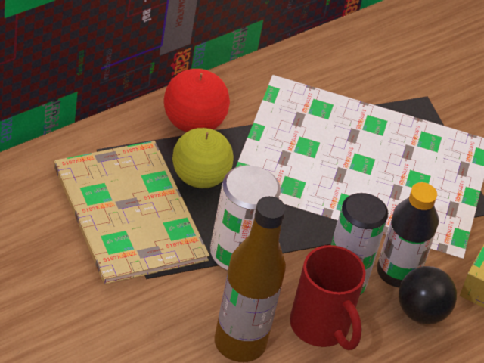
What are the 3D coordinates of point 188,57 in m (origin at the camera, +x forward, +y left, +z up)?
(2.612, 0.083, 0.191)

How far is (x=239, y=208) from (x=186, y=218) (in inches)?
5.25

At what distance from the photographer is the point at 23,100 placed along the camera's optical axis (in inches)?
96.01

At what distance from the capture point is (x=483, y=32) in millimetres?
2309

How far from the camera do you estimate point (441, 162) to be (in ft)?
6.988

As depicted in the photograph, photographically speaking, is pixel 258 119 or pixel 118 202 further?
pixel 258 119

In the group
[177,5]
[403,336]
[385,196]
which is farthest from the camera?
[177,5]

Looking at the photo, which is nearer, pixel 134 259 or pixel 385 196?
pixel 134 259

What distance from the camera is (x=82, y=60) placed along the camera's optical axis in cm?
245.7

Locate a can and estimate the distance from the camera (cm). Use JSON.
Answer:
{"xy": [239, 209], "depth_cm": 188.0}

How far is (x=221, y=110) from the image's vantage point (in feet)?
6.777

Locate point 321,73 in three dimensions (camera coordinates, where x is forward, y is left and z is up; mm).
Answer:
(2211, -104, 141)

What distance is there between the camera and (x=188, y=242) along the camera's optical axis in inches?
77.64

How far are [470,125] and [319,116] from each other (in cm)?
19.9

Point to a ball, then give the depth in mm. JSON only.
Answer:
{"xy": [427, 295], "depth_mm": 1907}

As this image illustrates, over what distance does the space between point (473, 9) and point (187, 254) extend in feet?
2.064

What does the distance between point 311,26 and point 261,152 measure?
0.702 m

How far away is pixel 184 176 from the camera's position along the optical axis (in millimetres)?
2013

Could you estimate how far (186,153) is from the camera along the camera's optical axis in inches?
78.83
